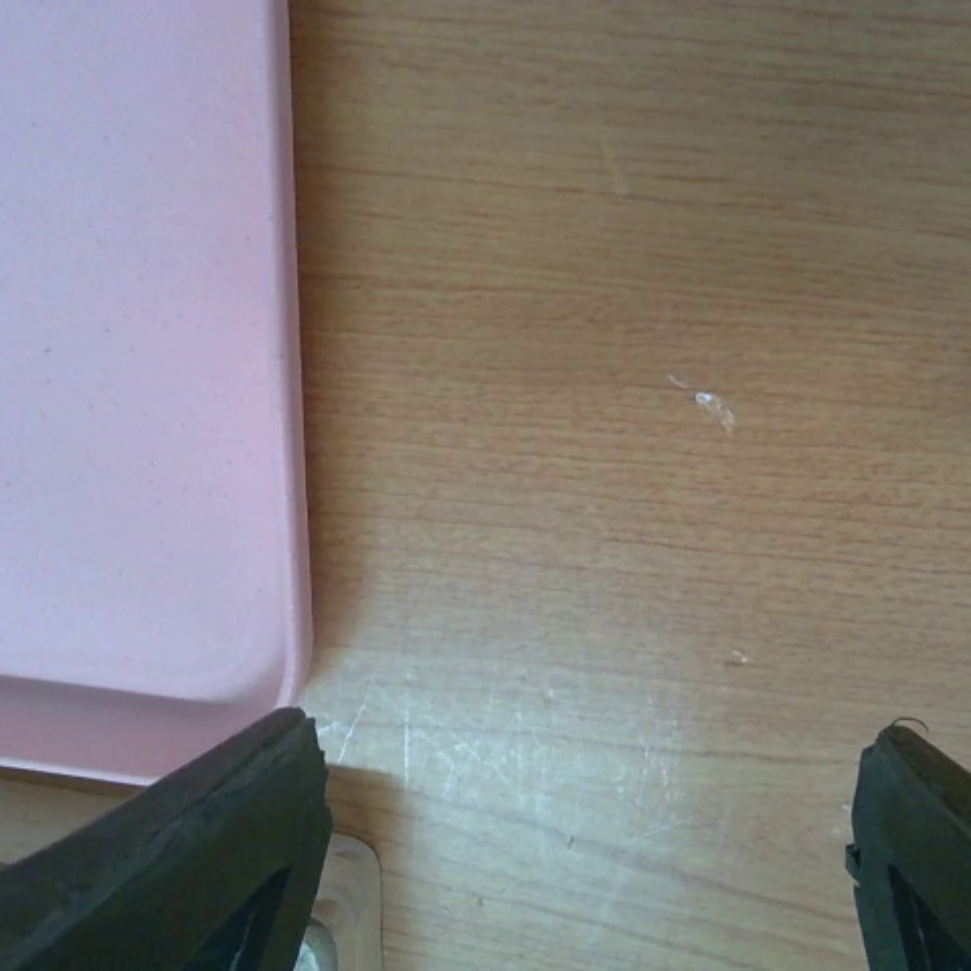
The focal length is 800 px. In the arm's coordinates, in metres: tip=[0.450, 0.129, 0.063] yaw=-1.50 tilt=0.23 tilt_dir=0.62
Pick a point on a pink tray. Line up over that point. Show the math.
Pink tray: at (126, 545)
Going straight down, the gripper lands at: (632, 603)
Gap right in the image ≈ -0.098 m
Gap up in the image ≈ 0.008 m
Image right, in the arm's axes = (cos(yaw), sin(yaw)) = (cos(-1.50), sin(-1.50)) = (0.071, -0.997)
Image up, in the arm's axes = (-sin(yaw), cos(yaw)) = (0.997, 0.071)
Move = gap right * image right + gap up * image up = -0.098 * (0.071, -0.997) + 0.008 * (0.997, 0.071) = (0.001, 0.098) m
Target = tip + move = (0.450, 0.129) + (0.001, 0.098) = (0.451, 0.227) m
Distance to move = sqrt(0.001^2 + 0.098^2) = 0.098 m
Lined up before moving (within 0.02 m)? 0.098 >= 0.02, so no
